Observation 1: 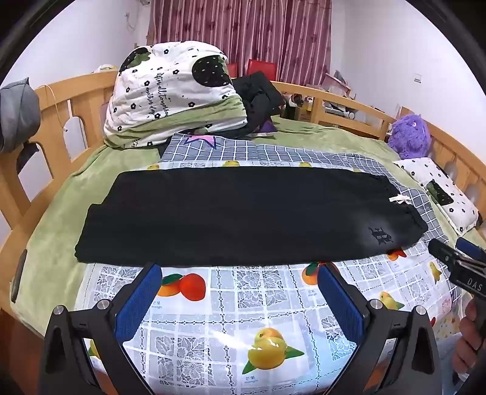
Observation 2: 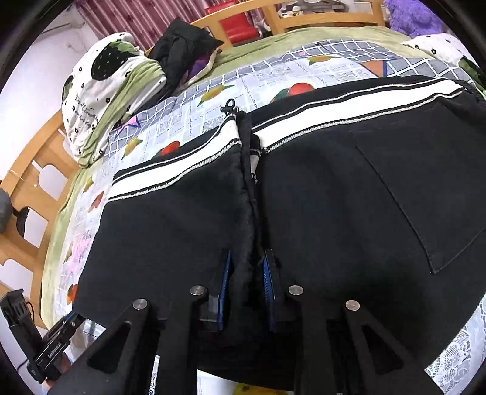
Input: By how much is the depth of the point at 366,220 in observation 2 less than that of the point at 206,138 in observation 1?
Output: 55.6 centimetres
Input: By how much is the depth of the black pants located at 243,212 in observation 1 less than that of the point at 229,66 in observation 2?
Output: 13.2 centimetres
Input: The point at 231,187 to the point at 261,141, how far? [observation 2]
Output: 6.6 centimetres
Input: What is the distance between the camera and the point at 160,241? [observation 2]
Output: 18.3 centimetres
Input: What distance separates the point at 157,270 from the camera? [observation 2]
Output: 16.6 centimetres
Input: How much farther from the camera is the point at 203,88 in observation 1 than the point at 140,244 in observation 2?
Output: 40.3 centimetres
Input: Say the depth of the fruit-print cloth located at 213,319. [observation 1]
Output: 23.5 centimetres
